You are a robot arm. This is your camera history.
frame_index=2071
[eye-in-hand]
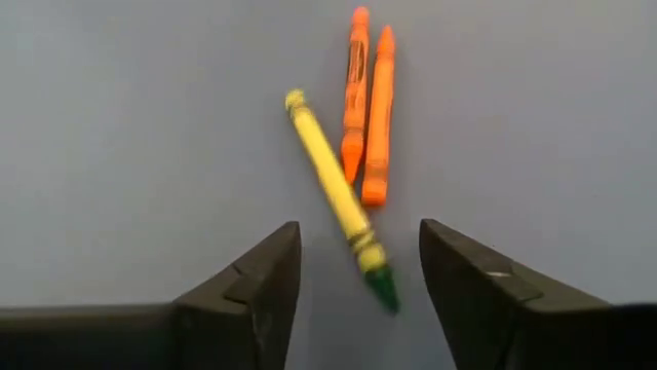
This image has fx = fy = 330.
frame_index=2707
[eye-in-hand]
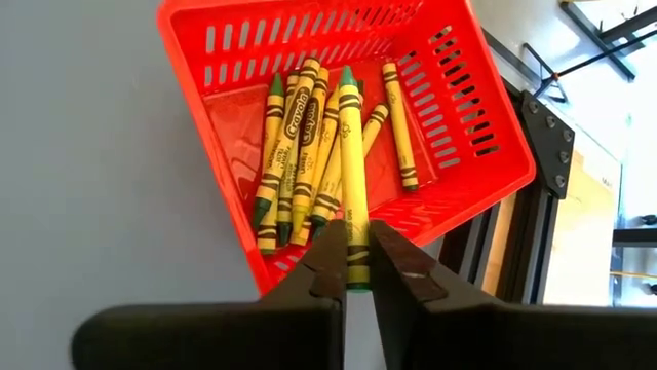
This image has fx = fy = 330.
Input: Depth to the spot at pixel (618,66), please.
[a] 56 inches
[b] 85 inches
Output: [b]
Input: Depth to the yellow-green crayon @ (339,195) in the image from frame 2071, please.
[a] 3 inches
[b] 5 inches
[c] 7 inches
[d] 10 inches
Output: [b]
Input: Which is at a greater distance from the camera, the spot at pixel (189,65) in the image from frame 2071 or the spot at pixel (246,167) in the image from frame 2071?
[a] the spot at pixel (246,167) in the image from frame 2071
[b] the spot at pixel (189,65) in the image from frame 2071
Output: [b]
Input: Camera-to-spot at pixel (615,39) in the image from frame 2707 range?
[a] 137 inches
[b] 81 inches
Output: [b]
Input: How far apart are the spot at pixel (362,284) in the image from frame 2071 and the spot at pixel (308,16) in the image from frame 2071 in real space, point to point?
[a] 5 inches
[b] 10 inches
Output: [a]
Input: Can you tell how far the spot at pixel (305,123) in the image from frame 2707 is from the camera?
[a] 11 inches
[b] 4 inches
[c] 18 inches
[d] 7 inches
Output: [d]
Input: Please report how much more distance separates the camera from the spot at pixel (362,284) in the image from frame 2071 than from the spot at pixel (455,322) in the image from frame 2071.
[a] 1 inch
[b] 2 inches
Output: [a]
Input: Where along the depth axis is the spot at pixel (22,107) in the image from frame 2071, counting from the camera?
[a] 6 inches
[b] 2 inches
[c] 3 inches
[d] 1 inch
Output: [a]
